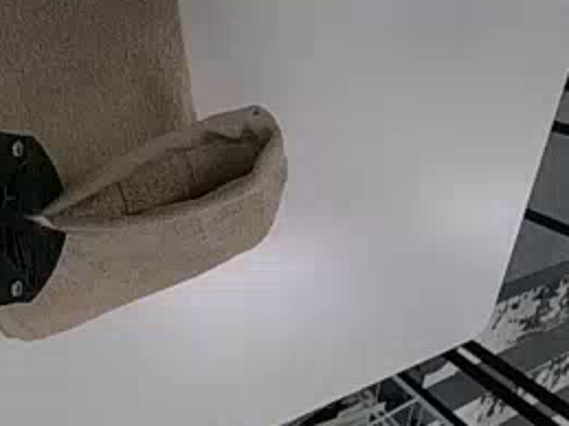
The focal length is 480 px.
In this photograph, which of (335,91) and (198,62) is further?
(335,91)

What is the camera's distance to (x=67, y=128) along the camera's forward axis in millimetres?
283

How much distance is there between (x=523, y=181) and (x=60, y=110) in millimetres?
562

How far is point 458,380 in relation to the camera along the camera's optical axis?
2715 mm

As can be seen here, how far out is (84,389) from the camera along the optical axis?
382 mm

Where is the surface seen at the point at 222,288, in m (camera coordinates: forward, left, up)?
(0.424, 0.056, -0.068)

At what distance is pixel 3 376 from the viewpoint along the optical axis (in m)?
0.33

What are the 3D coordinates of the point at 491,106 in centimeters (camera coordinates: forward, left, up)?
(53.9, -21.8, 11.4)

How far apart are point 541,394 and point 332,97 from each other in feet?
5.82

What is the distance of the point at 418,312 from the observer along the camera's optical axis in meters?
0.62

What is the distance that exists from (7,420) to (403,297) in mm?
436

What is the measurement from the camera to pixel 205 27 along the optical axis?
323 mm

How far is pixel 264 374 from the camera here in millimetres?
504

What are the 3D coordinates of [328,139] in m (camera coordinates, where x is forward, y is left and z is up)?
(0.427, -0.037, 0.065)

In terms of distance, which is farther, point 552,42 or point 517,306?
point 517,306

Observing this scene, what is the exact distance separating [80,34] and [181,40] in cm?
6.7

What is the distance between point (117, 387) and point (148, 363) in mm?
33

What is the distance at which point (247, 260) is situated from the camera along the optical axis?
0.43m

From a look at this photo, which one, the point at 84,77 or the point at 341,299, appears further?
the point at 341,299

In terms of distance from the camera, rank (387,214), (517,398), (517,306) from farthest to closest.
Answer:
1. (517,306)
2. (517,398)
3. (387,214)

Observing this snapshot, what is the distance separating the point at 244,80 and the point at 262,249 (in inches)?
6.01

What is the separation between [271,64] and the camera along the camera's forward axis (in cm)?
36.4

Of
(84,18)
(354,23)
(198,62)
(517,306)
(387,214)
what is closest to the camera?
(84,18)
